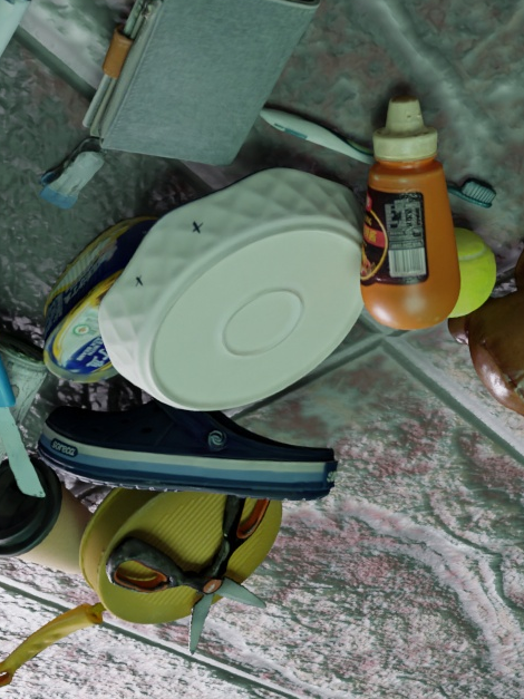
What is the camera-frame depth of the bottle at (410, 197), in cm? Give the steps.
Edges: (410, 94), (410, 329)
Real span across the view ≈ 15.3 cm
Span in the image = 329 - 94 = 235 px
Focal length ≈ 1020 px
Depth = focal length * real span / span in the image = 1020 * 15.3 / 235 = 66.4 cm
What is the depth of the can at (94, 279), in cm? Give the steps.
Edges: (121, 221), (79, 383)
Real span across the view ≈ 12.2 cm
Span in the image = sqrt((121 - 79)^2 + (383 - 221)^2) = 167 px
Depth = focal length * real span / span in the image = 1020 * 12.2 / 167 = 74.5 cm
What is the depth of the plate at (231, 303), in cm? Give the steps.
Edges: (100, 305), (364, 305)
Real span across the view ≈ 18.3 cm
Span in the image = 364 - 100 = 264 px
Depth = focal length * real span / span in the image = 1020 * 18.3 / 264 = 70.7 cm
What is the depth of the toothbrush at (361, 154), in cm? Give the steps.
Edges: (259, 114), (494, 198)
Real span across the view ≈ 16.6 cm
Span in the image = sqrt((494 - 259)^2 + (198 - 114)^2) = 250 px
Depth = focal length * real span / span in the image = 1020 * 16.6 / 250 = 67.7 cm
